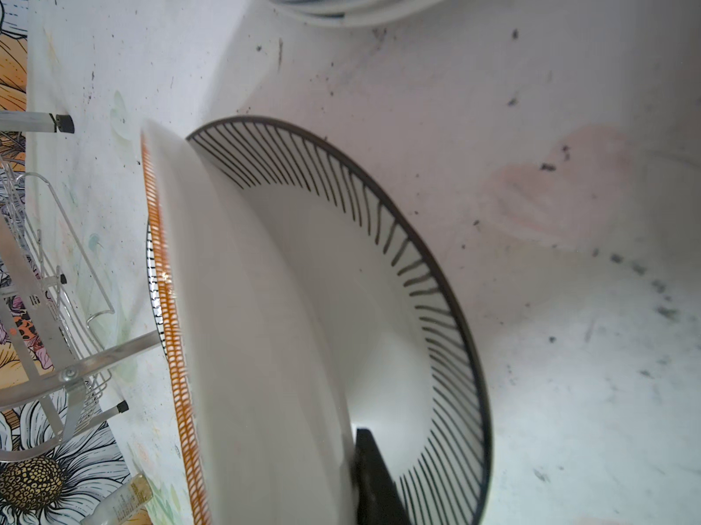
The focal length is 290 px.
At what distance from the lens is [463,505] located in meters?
0.09

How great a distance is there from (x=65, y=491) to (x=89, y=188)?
0.63 m

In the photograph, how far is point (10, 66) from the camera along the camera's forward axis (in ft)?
1.12

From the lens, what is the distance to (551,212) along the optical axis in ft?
0.31

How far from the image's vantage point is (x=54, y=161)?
0.35m

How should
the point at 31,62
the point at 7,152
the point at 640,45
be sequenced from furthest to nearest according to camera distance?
the point at 7,152 > the point at 31,62 > the point at 640,45

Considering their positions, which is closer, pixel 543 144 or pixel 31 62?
pixel 543 144

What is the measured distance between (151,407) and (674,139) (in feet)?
1.63

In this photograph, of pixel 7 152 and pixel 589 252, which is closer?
pixel 589 252

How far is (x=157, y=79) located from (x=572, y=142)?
23.0 centimetres

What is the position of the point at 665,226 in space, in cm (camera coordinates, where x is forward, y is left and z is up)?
(8.4, -8.2, 0.9)

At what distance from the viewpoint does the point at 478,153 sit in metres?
0.10

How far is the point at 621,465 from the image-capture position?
3.96 inches

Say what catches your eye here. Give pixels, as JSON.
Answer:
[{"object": "striped plate", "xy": [419, 273]}]

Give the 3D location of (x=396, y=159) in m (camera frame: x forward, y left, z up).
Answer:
(0.117, -0.017, 0.037)

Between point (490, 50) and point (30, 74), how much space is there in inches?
18.98

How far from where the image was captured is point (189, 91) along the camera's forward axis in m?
0.18

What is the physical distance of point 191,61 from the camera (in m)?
0.17
